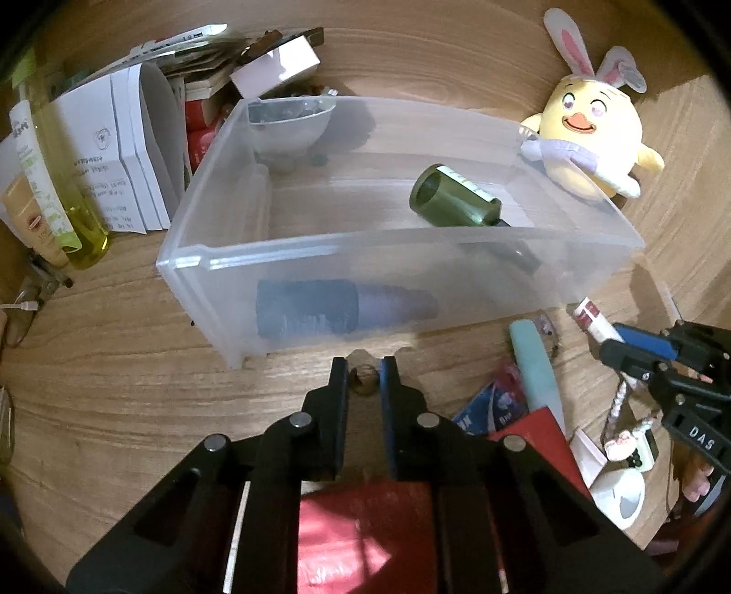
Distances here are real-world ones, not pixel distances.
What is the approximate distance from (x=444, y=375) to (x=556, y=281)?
8.2 cm

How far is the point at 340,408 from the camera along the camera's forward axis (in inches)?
3.31

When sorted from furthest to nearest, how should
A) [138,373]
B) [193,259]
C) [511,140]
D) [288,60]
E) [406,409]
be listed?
[511,140]
[288,60]
[138,373]
[406,409]
[193,259]

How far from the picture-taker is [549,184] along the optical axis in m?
0.196

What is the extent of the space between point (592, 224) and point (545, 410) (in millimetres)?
162

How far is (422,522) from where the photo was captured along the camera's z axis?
0.072 meters

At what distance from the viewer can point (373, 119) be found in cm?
18.3

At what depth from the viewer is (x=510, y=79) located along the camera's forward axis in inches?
9.98

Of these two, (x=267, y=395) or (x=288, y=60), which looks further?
(x=288, y=60)

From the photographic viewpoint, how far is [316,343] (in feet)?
0.427

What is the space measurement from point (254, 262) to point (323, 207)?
0.141 meters

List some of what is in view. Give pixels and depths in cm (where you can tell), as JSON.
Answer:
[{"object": "mint tube", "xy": [537, 366], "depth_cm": 12.5}, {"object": "tape roll", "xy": [619, 496]}, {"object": "clear bowl", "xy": [288, 126]}, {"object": "dark blue bottle", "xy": [320, 311], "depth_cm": 10.4}, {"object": "green bottle", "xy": [452, 197], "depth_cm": 15.8}, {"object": "yellow bottle", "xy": [69, 183]}]

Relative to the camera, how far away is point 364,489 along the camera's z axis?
8.7 cm

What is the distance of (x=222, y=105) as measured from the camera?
0.584ft

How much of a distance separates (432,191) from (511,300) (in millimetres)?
82

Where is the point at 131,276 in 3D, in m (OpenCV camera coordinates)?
(-0.164, -0.014, 0.147)

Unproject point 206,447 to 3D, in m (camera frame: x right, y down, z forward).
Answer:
(-0.044, 0.042, 0.061)

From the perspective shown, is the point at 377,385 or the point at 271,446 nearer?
the point at 271,446
